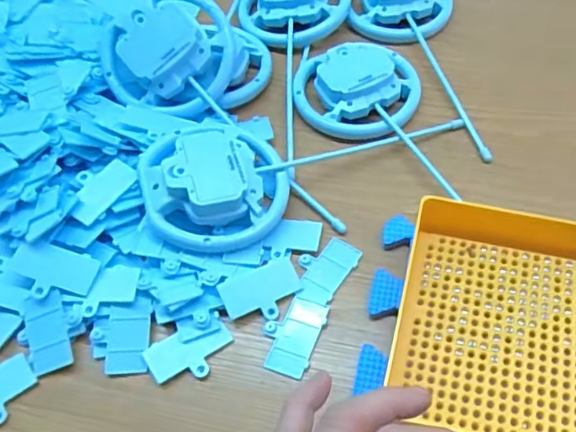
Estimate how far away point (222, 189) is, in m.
0.35
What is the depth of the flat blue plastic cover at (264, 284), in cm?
35.4
